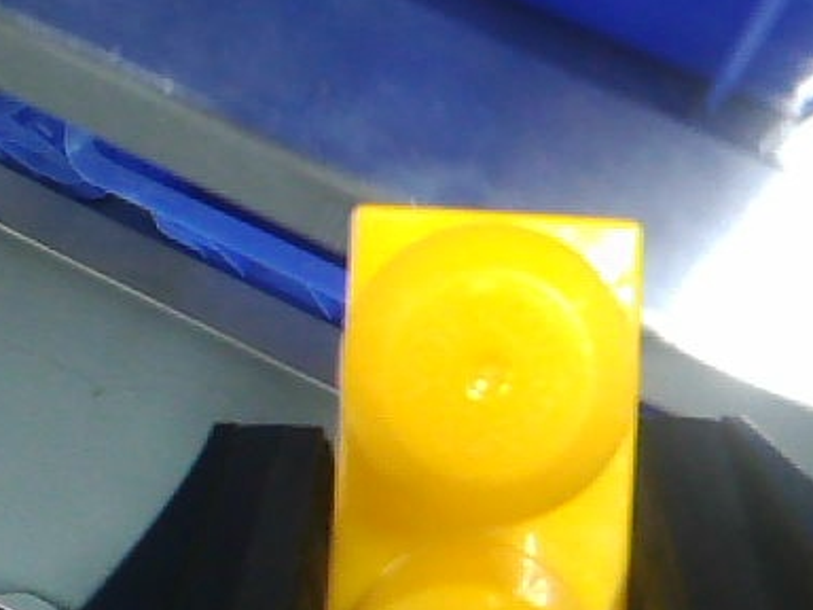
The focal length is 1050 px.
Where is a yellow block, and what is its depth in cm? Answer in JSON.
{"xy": [490, 469], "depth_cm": 9.2}
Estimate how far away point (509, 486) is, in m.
0.092
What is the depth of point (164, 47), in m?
0.190
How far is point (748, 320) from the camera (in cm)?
18.0
